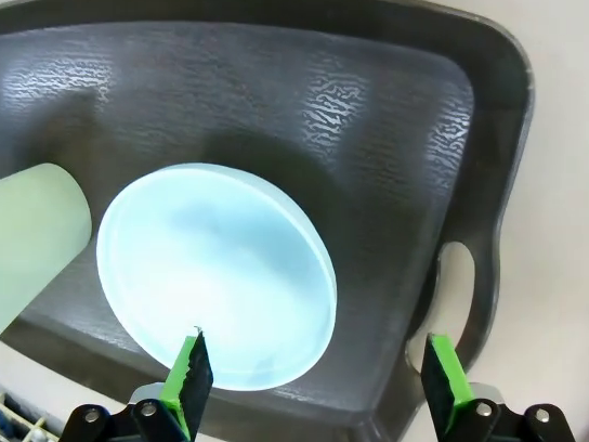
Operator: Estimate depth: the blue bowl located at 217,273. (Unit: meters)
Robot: 0.17 m
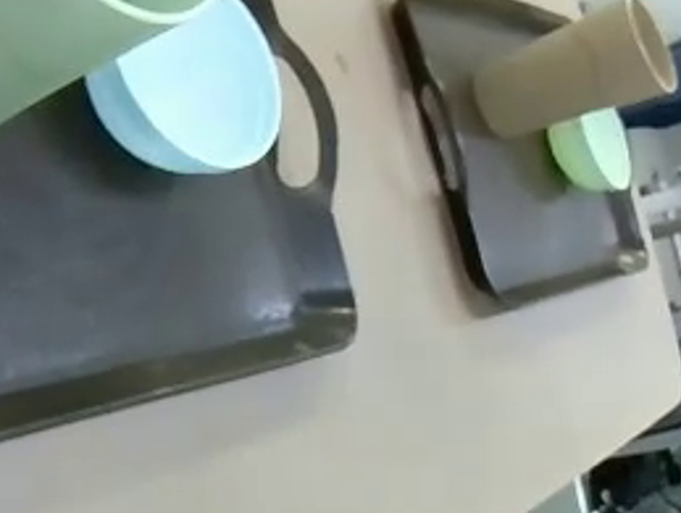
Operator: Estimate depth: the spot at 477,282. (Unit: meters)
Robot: 0.73 m
